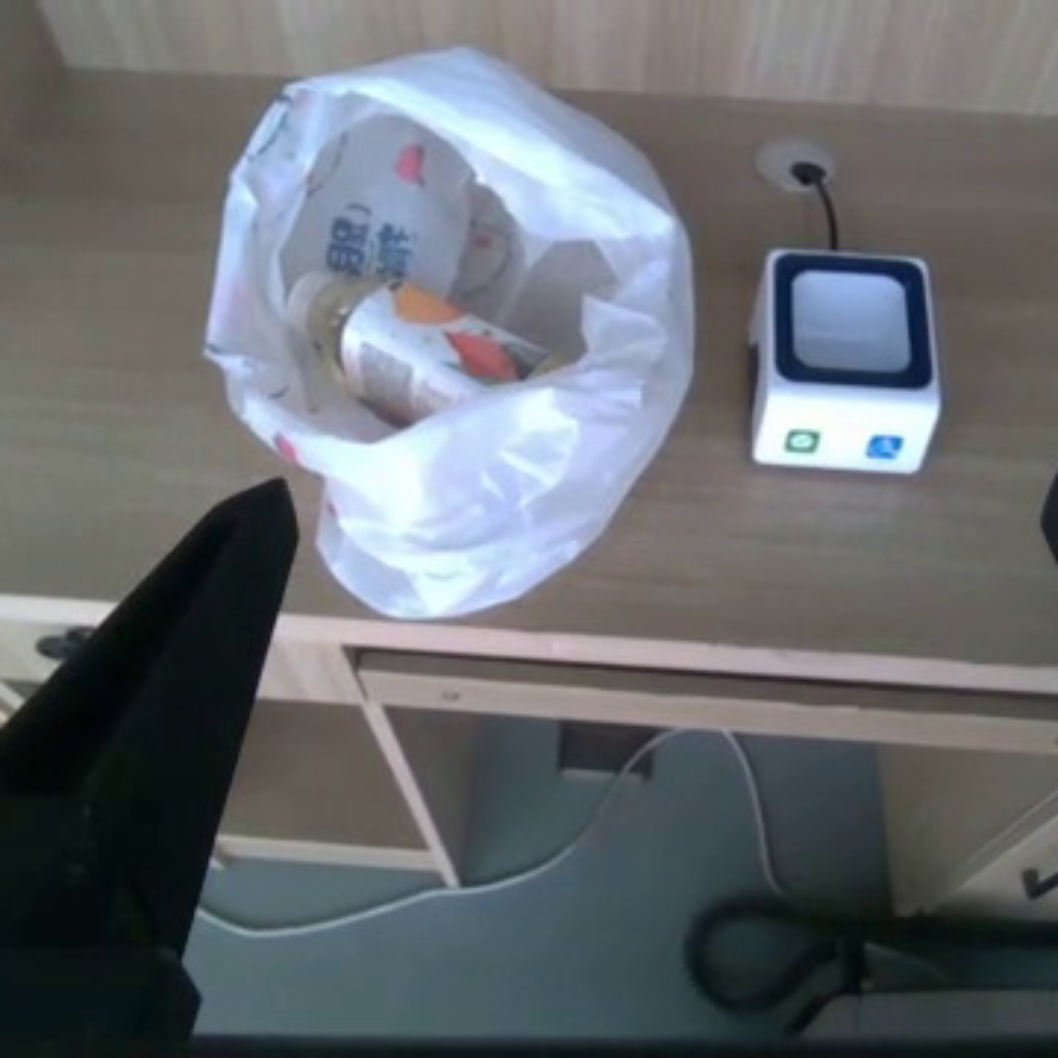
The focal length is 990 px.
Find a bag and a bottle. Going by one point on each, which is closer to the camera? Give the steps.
Bag: pixel (430, 177), depth ~ 60.7 cm
Bottle: pixel (409, 351), depth ~ 52.2 cm
Comparison: 52.2 < 60.7
Closer: bottle
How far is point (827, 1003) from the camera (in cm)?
105.4
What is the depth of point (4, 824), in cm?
8.0
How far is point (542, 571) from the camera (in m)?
0.484
